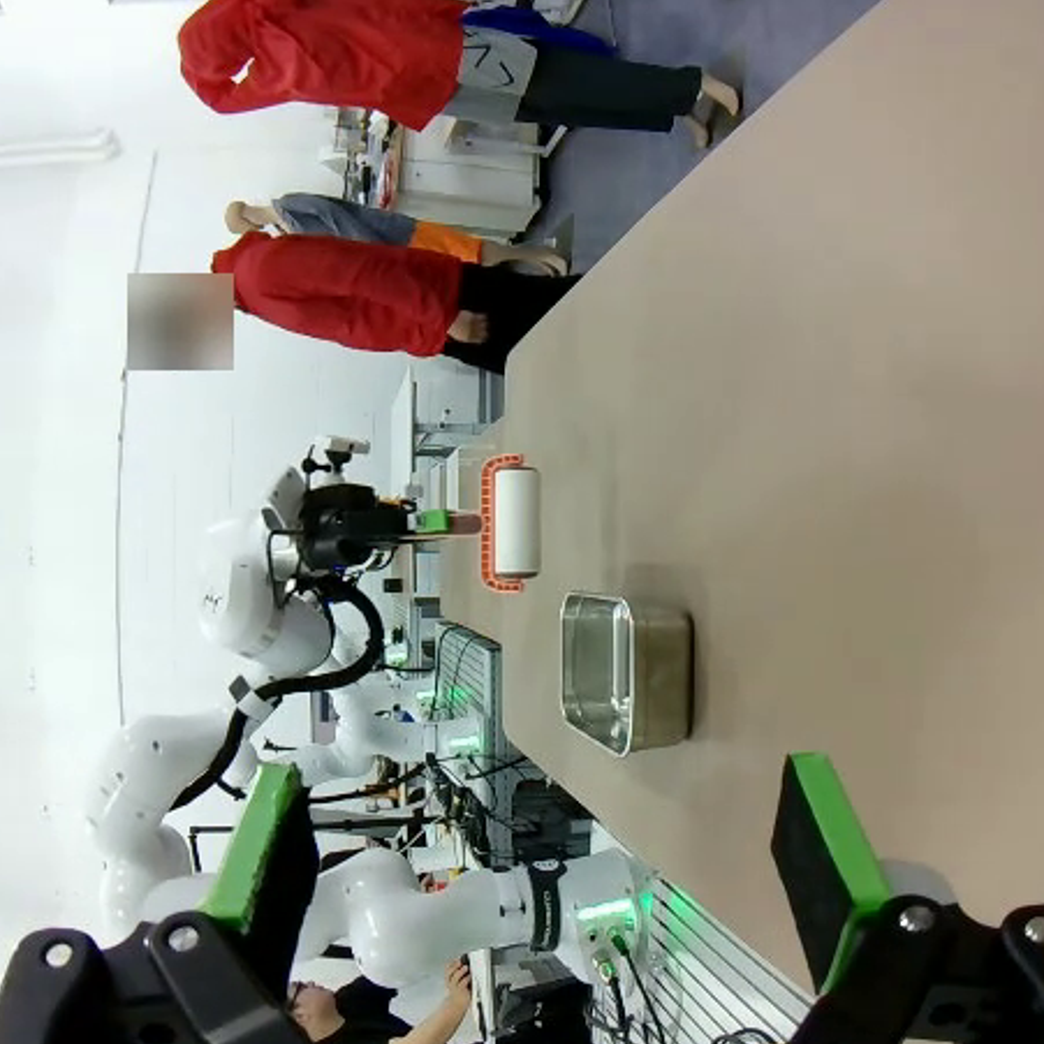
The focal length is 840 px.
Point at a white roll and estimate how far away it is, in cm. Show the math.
Position in the image: (517, 487)
Edge pixels: (517, 468), (517, 577)
Apparent span = 577 - 468 = 109 px
Physical span ~ 10.4 cm
Distance from the camera = focal length * physical span / apparent span = 840 * 10.4 / 109 = 80.1 cm
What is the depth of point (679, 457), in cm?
67.5
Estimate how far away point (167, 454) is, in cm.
422.8
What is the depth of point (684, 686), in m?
0.634
